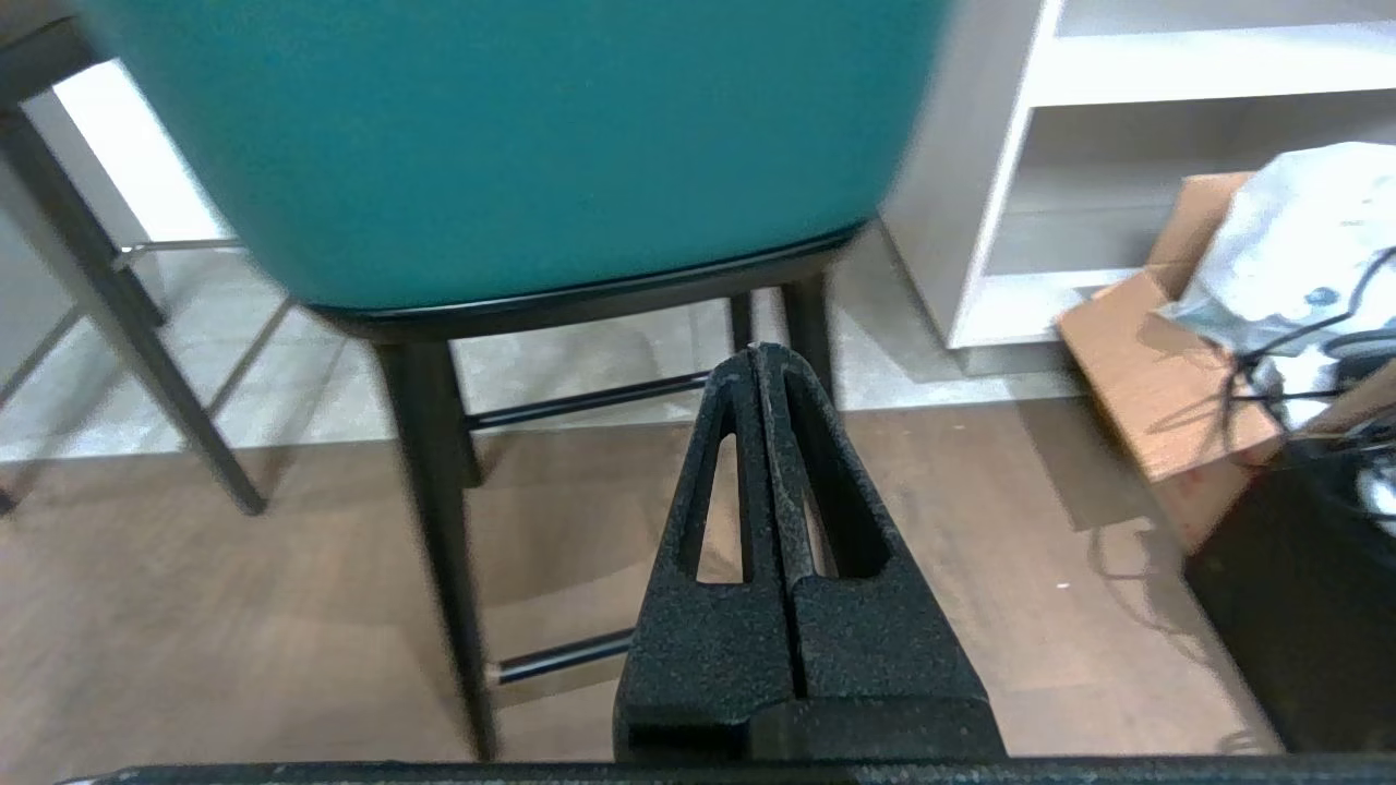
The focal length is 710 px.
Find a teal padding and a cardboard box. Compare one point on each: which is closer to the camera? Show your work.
Teal padding: pixel (458, 151), depth ≈ 28.2 cm
Cardboard box: pixel (1156, 369), depth ≈ 82.2 cm
Comparison: 28.2 < 82.2
Closer to the camera: teal padding
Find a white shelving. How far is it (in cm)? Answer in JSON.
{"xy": [1039, 238], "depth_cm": 117.7}
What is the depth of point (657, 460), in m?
0.990
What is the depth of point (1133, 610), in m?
0.812
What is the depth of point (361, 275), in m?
0.322
